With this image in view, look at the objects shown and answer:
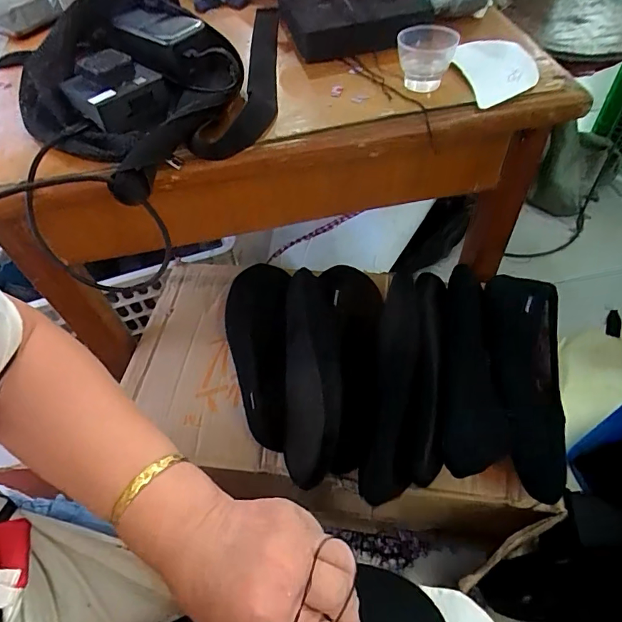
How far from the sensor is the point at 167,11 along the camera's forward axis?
0.481 m

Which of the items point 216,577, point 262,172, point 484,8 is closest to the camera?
point 216,577

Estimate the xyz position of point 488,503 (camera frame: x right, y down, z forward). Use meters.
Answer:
(0.203, 0.221, 0.517)

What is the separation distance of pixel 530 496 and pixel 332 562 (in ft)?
1.110

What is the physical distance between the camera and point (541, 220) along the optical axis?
112.5 centimetres

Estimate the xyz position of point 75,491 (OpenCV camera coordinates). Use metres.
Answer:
(-0.156, 0.120, 0.299)

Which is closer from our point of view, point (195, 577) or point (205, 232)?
point (195, 577)

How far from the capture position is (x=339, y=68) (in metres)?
0.484

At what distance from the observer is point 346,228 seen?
3.134 feet

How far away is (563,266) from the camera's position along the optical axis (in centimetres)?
104.9

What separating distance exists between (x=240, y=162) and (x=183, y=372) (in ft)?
1.003

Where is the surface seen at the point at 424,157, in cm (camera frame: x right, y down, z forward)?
(11.5, -15.7, 46.0)

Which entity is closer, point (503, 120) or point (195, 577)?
point (195, 577)

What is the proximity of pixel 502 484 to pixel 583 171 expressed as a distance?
97.0 cm

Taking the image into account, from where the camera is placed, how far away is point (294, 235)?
1019 millimetres

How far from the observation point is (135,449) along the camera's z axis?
0.308 m

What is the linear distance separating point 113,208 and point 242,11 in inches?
13.35

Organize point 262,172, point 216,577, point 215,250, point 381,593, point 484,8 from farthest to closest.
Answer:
point 215,250 → point 484,8 → point 262,172 → point 381,593 → point 216,577

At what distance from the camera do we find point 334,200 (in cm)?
49.2

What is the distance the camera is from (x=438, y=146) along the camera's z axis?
0.450 meters

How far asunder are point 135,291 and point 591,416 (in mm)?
822

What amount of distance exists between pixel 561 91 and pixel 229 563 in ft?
1.621
